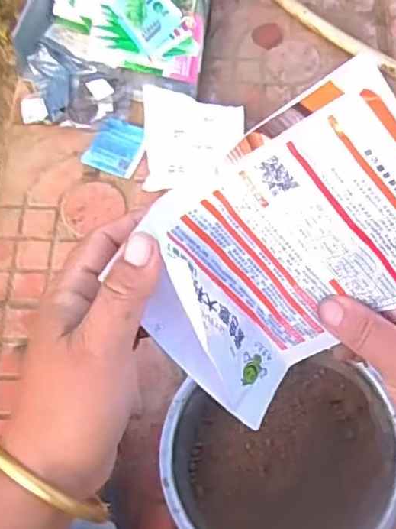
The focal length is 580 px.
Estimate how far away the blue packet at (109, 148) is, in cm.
88.4
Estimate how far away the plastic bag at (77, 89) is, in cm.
91.9
